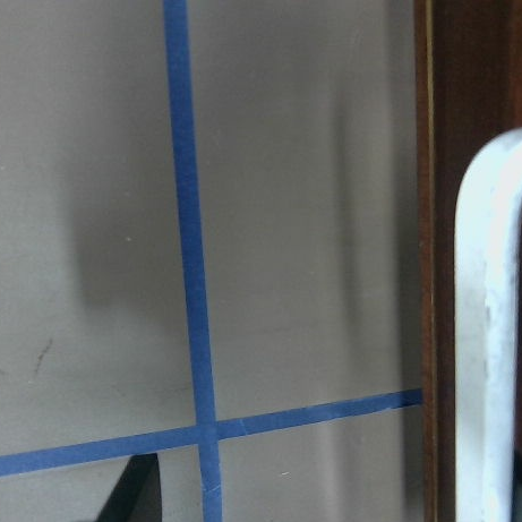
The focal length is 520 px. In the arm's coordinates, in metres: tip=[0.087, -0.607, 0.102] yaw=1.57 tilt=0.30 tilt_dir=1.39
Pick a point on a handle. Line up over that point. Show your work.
Handle: pixel (503, 170)
Going straight down, the gripper lands at: (240, 356)
Error right in the image ~ 0.037 m
Error up in the image ~ 0.086 m
Image right, in the arm's axes = (cos(yaw), sin(yaw)) = (cos(1.57), sin(1.57)) = (0.001, 1.000)
Image up, in the arm's axes = (-sin(yaw), cos(yaw)) = (-1.000, 0.001)
Move = error right * image right + error up * image up = 0.037 * (0.001, 1.000) + 0.086 * (-1.000, 0.001) = (-0.086, 0.037) m
New position = tip + move = (0.087, -0.607) + (-0.086, 0.037) = (0.001, -0.570) m
Distance to move = sqrt((-0.086)**2 + 0.037**2) = 0.094 m
Lined up before moving (within 0.02 m)? 0.094 >= 0.02, so no
